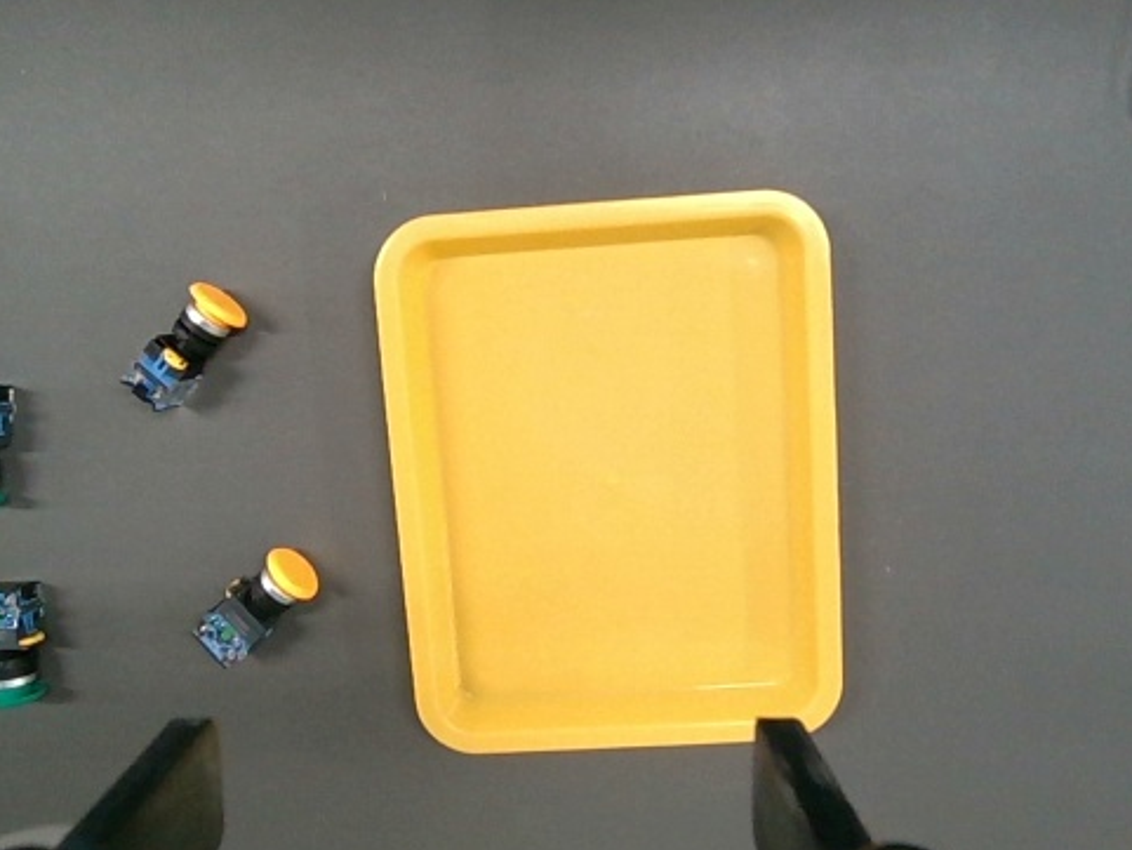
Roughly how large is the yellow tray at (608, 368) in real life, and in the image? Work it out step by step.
Actual size ≈ 33.4 cm
Opposite edges: (597, 203), (635, 745)
Size in the image = √((635 − 597)² + (745 − 203)²) = 543 px
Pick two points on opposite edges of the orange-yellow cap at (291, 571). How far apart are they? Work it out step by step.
Actual size ≈ 3.9 cm
Opposite edges: (270, 550), (313, 594)
Size in the image = √((313 − 270)² + (594 − 550)²) = 62 px
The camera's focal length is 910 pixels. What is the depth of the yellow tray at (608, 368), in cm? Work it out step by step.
Depth = focal length × actual size ÷ size in the image = 910 × 33.4 ÷ 543 = 56.0 cm
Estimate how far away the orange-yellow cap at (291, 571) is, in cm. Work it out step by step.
Depth = focal length × actual size ÷ size in the image = 910 × 3.9 ÷ 62 = 57.2 cm
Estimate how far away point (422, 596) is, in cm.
56.5
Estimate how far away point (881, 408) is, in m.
0.56
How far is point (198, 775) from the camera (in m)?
0.14
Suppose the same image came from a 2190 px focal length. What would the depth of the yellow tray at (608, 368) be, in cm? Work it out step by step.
Depth = focal length × actual size ÷ size in the image = 2190 × 33.4 ÷ 543 = 134.7 cm
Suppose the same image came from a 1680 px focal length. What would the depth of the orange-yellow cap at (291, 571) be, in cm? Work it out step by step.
Depth = focal length × actual size ÷ size in the image = 1680 × 3.9 ÷ 62 = 105.7 cm
